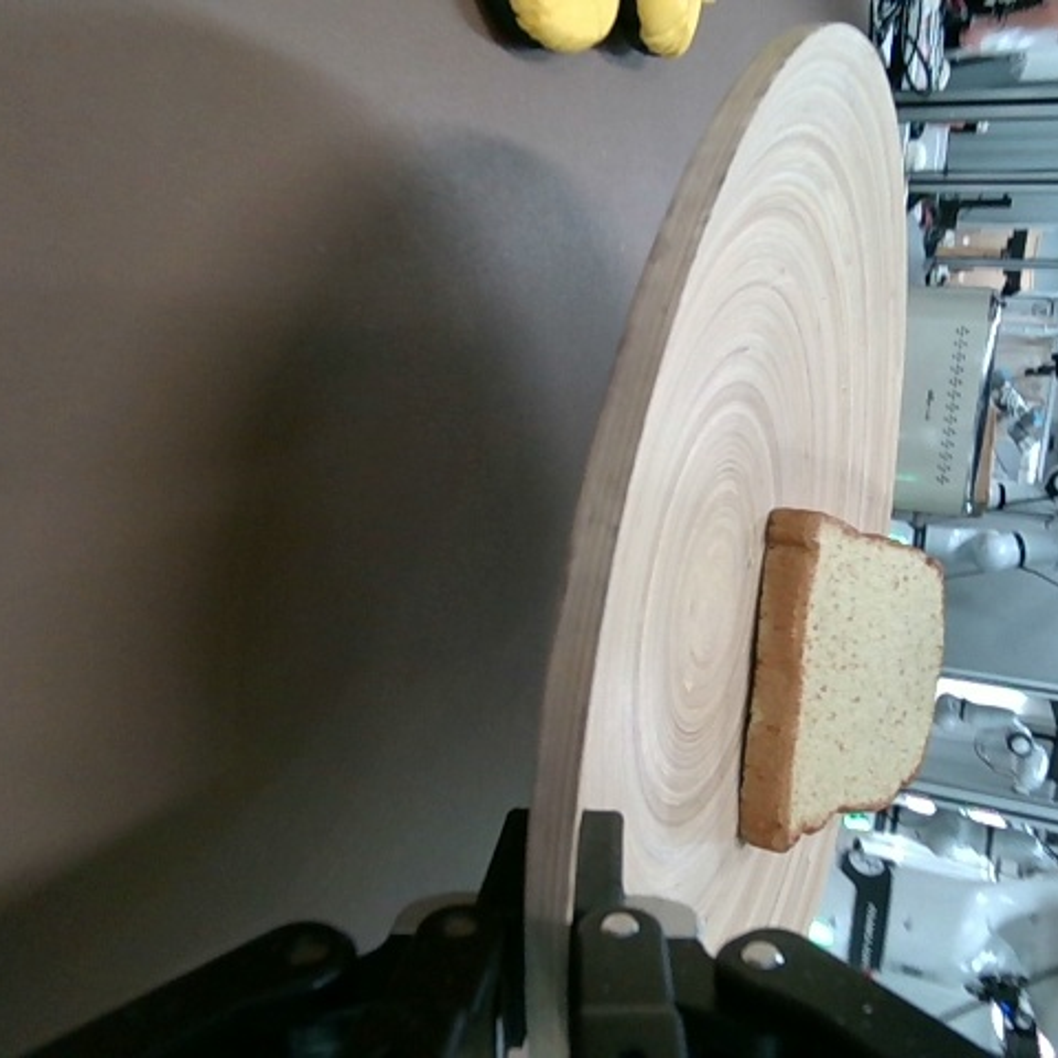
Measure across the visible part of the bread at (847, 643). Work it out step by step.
True span ≈ 10.6 cm
Edges: (829, 820), (859, 533)
Span in pixels = √((859 - 829)² + (820 - 533)²) = 289 px
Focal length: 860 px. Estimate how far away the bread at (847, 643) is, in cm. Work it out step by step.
Depth = focal length · true span / span in pixels = 860 · 10.6 / 289 = 31.5 cm
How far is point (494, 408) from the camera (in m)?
0.261
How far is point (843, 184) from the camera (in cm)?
25.3
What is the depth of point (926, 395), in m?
0.894
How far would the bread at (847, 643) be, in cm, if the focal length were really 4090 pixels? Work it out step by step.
Depth = focal length · true span / span in pixels = 4090 · 10.6 / 289 = 150.0 cm
